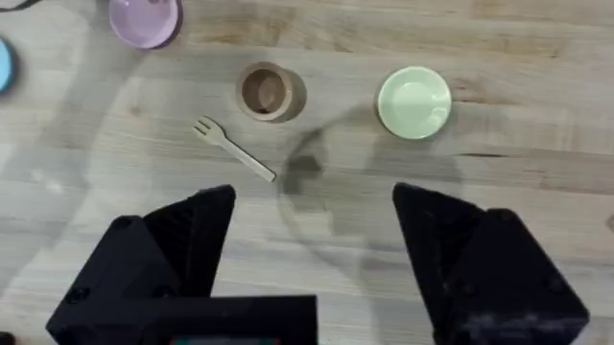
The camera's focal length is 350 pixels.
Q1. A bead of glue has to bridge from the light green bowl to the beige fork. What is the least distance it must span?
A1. about 13.6 cm

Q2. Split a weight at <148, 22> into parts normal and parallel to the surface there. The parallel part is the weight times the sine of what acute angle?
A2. about 3°

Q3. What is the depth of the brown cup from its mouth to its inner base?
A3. about 4.7 cm

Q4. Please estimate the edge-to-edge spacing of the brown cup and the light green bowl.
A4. about 7.9 cm

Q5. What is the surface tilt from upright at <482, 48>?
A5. about 90°

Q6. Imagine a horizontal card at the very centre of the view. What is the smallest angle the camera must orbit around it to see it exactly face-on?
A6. about 7°

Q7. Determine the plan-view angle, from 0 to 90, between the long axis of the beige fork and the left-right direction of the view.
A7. about 40°

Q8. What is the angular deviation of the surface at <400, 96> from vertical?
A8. about 88°

